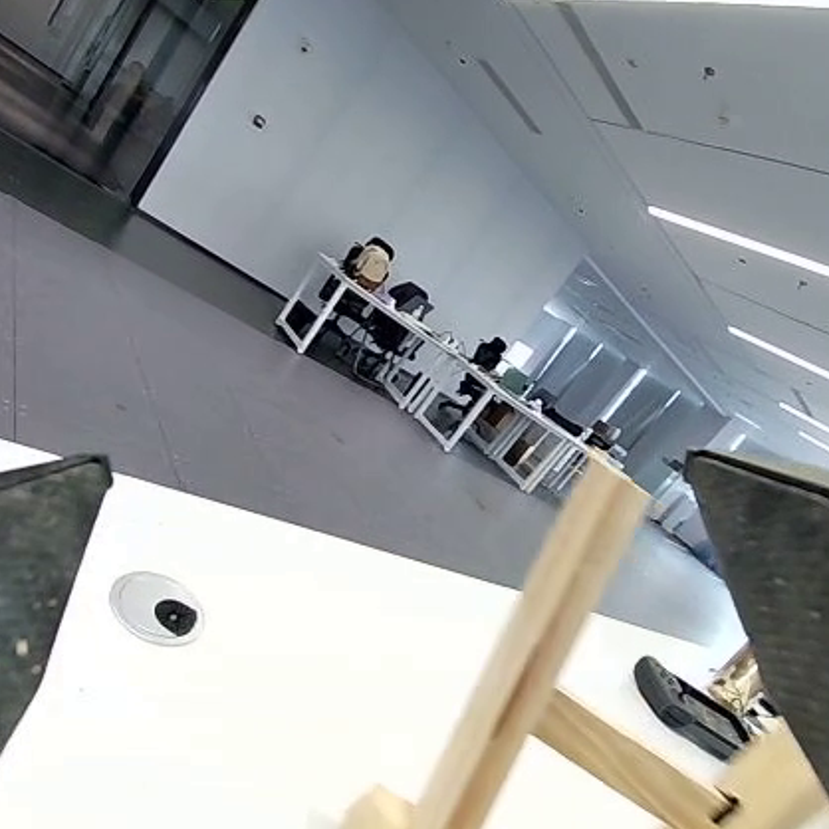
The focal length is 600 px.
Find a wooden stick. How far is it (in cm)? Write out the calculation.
Pixel: (574, 730)
Edges: (615, 790), (644, 748)
Apparent size = √((644 - 615)² + (790 - 748)²) = 51 px
Real size ≈ 2.3 cm
Distance from the camera = focal length × real size / apparent size = 600 × 2.3 / 51 = 27.1 cm
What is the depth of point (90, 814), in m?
0.240
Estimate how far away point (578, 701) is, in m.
0.247
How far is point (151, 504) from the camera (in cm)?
44.3
